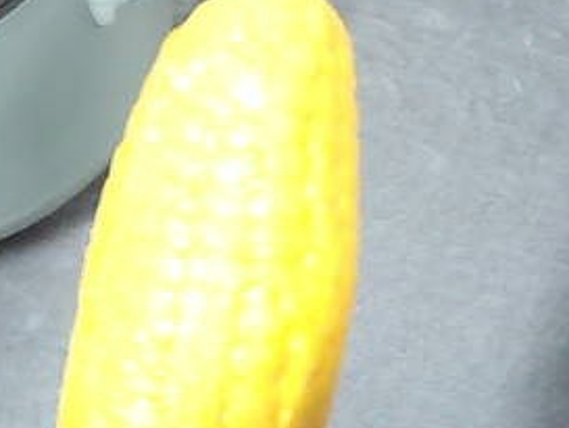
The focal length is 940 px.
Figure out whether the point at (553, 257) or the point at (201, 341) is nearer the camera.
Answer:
the point at (201, 341)
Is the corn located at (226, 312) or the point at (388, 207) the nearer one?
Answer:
It looks like the corn located at (226, 312) is nearer.
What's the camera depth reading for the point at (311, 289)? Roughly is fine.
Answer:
12 cm from the camera.
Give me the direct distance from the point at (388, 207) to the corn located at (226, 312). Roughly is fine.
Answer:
About 33 cm apart.
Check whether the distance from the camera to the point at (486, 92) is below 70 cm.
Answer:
yes
